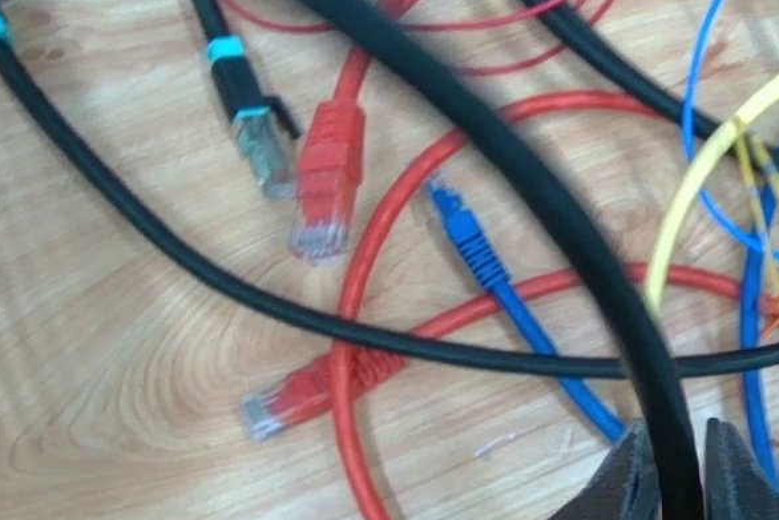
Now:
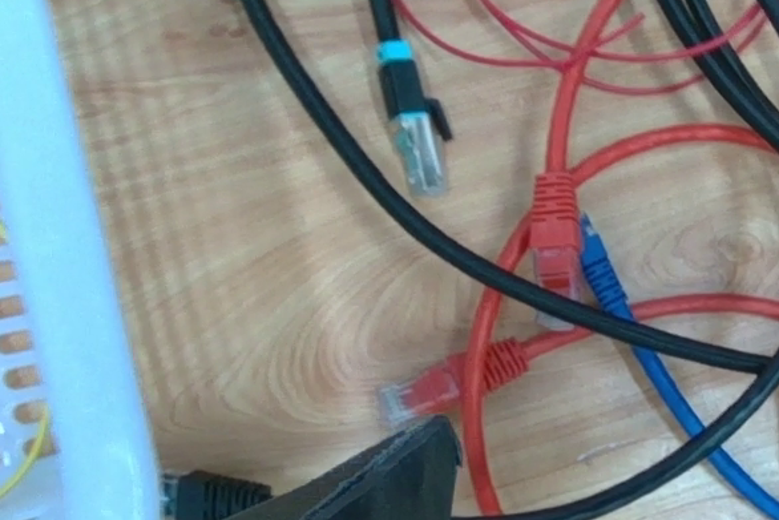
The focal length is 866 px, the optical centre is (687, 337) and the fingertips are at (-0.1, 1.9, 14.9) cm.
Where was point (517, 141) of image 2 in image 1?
[376, 130]
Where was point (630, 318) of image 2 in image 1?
[511, 296]
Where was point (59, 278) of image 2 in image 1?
out of view
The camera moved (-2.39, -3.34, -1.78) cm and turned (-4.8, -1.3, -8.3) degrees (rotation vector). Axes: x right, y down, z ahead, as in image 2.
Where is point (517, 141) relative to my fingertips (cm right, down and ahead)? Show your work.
Same point in image 1: (376, 130)
Lens distortion: small
Corrected for the turn = (376, 130) rotated by (4.8, 1.3, 8.3) degrees = (429, 11)
Disparity in y = 11 - 141 = -130 px
Pixels from centre = 11 - 337 = -326 px
Depth = (focal length · move down - pixels from centre · move ahead) / disparity = (866 · (-3.34) - (-326) · (-1.78)) / (-130) = (-2892.44 - 580.28) / (-130) = -3472.72 / (-130) = 26.7 cm
Right of the camera = (x - centre x) · depth / focal length = (517 - 687) · 26.7 / 866 = -5.2 cm
Down from the camera = (y - centre y) · depth / focal length = (141 - 337) · 26.7 / 866 = -6.0 cm
Offset = (right, down, depth) - fingertips = (-5.2, -6.0, 26.7) - (-0.1, 1.9, 14.9) = (-5.1, -7.9, 11.8) cm
Would closing now pinch that exact spot? no
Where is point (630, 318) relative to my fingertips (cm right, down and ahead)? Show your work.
Same point in image 1: (511, 296)
Lens distortion: small
Corrected for the turn = (511, 296) rotated by (4.8, 1.3, 8.3) degrees = (543, 200)
Disparity in y = 200 - 318 = -118 px
Pixels from centre = 200 - 337 = -137 px
Depth = (focal length · move down - pixels from centre · move ahead) / disparity = (866 · (-3.34) - (-137) · (-1.78)) / (-118) = (-2892.44 - 243.86) / (-118) = -3136.3 / (-118) = 26.6 cm
Right of the camera = (x - centre x) · depth / focal length = (630 - 687) · 26.6 / 866 = -1.8 cm
Down from the camera = (y - centre y) · depth / focal length = (318 - 337) · 26.6 / 866 = -0.6 cm
Offset = (right, down, depth) - fingertips = (-1.8, -0.6, 26.6) - (-0.1, 1.9, 14.9) = (-1.7, -2.5, 11.7) cm
Would closing now pinch that exact spot? no
